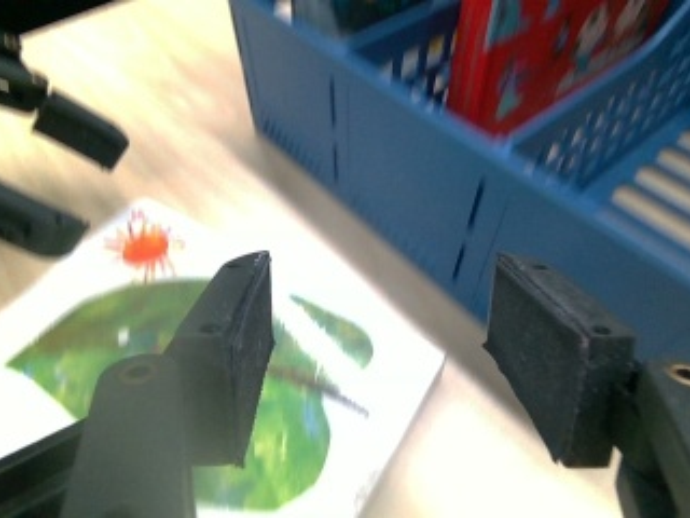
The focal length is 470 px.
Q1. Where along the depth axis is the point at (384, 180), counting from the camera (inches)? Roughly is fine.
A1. 8 in.

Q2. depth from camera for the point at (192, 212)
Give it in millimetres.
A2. 256 mm.

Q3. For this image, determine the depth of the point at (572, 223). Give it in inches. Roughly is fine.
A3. 5 in.

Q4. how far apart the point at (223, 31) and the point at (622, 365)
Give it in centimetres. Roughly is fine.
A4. 39 cm.

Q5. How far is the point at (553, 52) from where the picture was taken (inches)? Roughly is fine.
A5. 10 in.

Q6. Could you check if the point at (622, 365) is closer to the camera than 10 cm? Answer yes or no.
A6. Yes.

